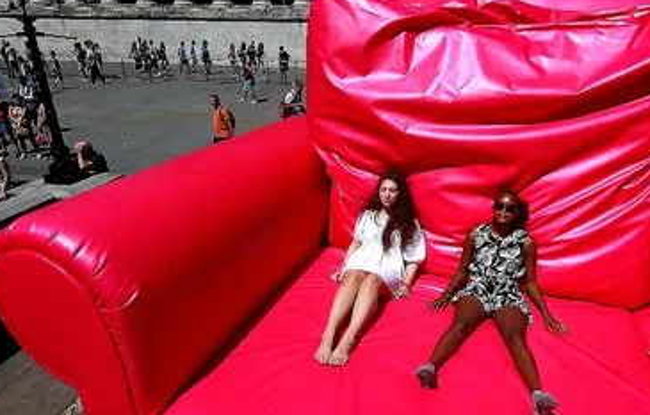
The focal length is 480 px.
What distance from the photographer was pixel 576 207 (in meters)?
2.24

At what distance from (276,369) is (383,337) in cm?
51

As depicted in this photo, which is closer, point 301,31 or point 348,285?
point 348,285

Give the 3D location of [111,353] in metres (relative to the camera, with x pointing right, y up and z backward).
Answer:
(-0.69, -0.48, -1.57)

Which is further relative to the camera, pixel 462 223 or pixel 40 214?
pixel 462 223

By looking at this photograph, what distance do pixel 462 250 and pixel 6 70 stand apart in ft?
93.7

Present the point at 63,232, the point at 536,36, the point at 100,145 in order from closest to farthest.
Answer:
the point at 63,232 < the point at 536,36 < the point at 100,145

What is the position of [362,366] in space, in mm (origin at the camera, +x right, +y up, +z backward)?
(152, -637, -1876)

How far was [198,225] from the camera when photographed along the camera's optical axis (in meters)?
1.90

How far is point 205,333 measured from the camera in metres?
1.87

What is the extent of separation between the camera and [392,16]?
2.48 metres

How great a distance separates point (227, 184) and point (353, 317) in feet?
2.71

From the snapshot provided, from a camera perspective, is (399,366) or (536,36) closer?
(399,366)

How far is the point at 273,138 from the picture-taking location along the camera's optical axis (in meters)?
2.69

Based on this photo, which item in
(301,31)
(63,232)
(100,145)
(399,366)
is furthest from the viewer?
(301,31)

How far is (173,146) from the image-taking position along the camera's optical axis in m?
11.7

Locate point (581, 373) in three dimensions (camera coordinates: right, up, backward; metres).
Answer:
(1.00, -0.65, -1.79)

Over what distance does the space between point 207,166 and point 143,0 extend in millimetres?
27653

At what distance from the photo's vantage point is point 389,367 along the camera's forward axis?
186cm

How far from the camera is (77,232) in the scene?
61.9 inches

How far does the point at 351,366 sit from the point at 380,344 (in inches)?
8.1

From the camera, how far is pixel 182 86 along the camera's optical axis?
65.3 ft

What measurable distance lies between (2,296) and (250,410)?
3.03 feet
